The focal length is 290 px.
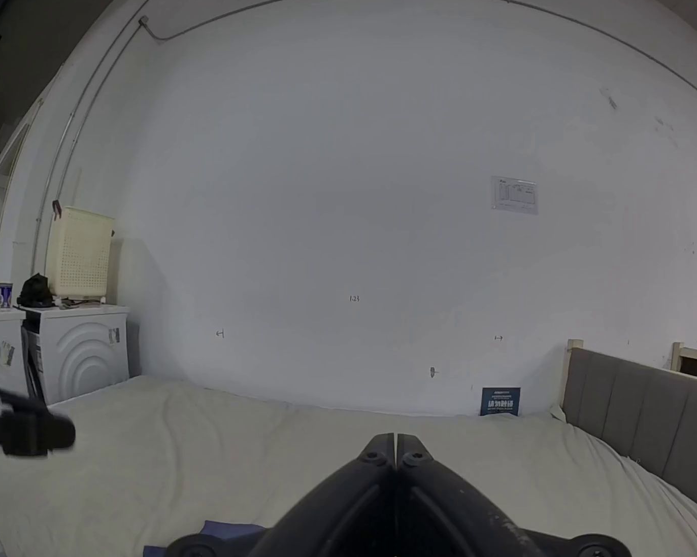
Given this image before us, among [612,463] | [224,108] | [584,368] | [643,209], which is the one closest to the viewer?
[612,463]

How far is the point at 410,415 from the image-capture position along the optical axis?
1.079m

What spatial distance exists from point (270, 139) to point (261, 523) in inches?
58.37

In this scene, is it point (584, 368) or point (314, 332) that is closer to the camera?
point (584, 368)

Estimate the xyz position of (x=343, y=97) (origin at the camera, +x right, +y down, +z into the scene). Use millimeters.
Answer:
(-58, -902, 1276)

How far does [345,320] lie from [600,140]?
1631 millimetres

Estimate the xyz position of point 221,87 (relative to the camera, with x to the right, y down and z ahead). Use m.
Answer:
(-0.816, -1.164, 1.437)

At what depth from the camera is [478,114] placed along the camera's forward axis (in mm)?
1151

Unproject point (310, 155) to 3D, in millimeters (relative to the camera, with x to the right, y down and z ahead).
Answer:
(-191, -568, 1274)

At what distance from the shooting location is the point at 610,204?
3.245ft

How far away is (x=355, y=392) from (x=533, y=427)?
0.724 metres

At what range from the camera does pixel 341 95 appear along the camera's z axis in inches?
50.36

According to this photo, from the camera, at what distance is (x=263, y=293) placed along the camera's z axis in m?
1.251

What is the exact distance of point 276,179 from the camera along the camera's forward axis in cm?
129.4

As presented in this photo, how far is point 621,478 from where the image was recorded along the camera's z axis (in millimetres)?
348

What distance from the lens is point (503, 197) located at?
1.100 metres

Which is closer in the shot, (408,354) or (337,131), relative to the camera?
(408,354)

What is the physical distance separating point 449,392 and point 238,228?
1.189 meters

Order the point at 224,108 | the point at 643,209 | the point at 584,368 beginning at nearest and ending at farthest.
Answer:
1. the point at 584,368
2. the point at 643,209
3. the point at 224,108

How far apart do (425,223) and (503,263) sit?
36.8cm

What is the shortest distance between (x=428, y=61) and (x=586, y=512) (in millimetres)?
1882

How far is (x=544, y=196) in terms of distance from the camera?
106.4cm

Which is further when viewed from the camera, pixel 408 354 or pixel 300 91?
pixel 300 91
